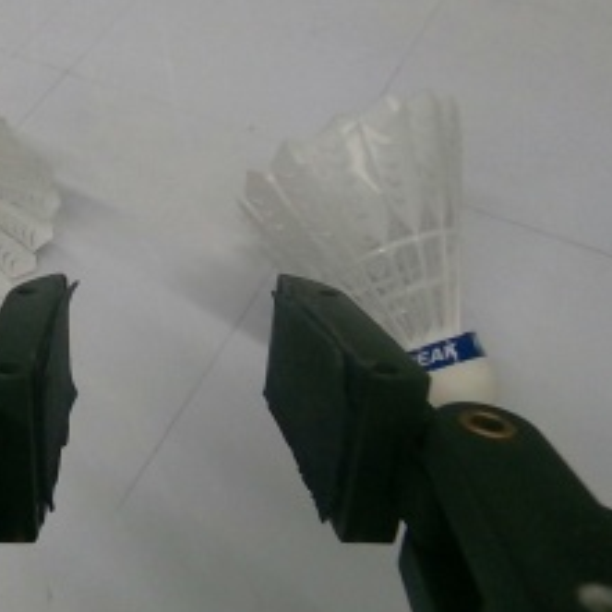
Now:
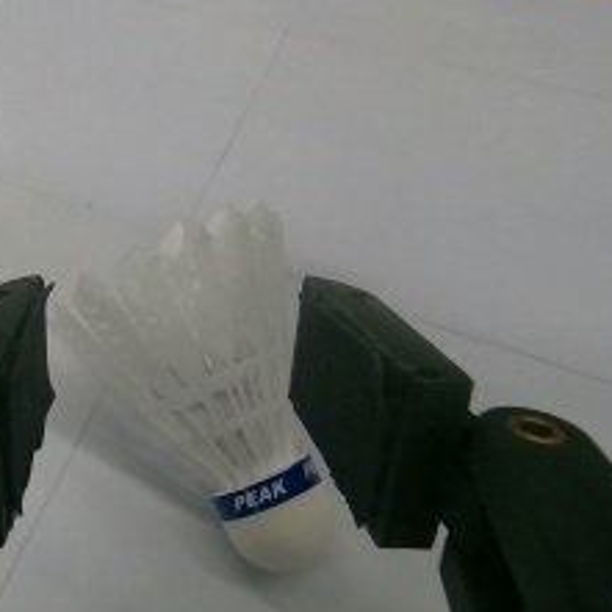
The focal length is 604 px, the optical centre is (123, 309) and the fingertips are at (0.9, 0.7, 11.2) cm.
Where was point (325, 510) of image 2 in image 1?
[489, 379]
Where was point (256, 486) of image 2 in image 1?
[428, 347]
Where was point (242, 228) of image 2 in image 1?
[436, 109]
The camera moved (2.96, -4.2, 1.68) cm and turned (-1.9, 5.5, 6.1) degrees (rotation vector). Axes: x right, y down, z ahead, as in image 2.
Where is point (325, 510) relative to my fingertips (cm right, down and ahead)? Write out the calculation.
Match in image 1: (489, 379)
Lens distortion: small
Corrected for the turn = (489, 379) rotated by (1.9, -5.5, -6.1) degrees = (417, 322)
Shift in y = 322 − 510 = -188 px
Pixels from centre = 322 − 309 = 13 px
Depth = (focal length × move down − pixels from centre × move ahead) / shift = (604 × (-4.2) − 13 × 1.68) / (-188) = (-2536.8 − 21.84) / (-188) = -2558.64 / (-188) = 13.6 cm
Right of the camera = (x − centre x) × depth / focal length = (325 − 123) × 13.6 / 604 = 4.5 cm
Down from the camera = (y − centre y) × depth / focal length = (510 − 309) × 13.6 / 604 = 4.5 cm
Offset = (right, down, depth) − fingertips = (4.5, 4.5, 13.6) − (0.9, 0.7, 11.2) = (3.6, 3.8, 2.4) cm
Between the fingers? no
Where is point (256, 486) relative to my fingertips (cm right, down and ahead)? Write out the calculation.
Match in image 1: (428, 347)
Lens distortion: small
Corrected for the turn = (428, 347) rotated by (1.9, -5.5, -6.1) degrees = (359, 298)
Shift in y = 298 − 486 = -188 px
Pixels from centre = 298 − 309 = -11 px
Depth = (focal length × move down − pixels from centre × move ahead) / shift = (604 × (-4.2) − (-11) × 1.68) / (-188) = (-2536.8 − (-18.48)) / (-188) = -2518.32 / (-188) = 13.4 cm
Right of the camera = (x − centre x) × depth / focal length = (256 − 123) × 13.4 / 604 = 3.0 cm
Down from the camera = (y − centre y) × depth / focal length = (486 − 309) × 13.4 / 604 = 3.9 cm
Offset = (right, down, depth) − fingertips = (3.0, 3.9, 13.4) − (0.9, 0.7, 11.2) = (2.1, 3.2, 2.2) cm
Between the fingers? no
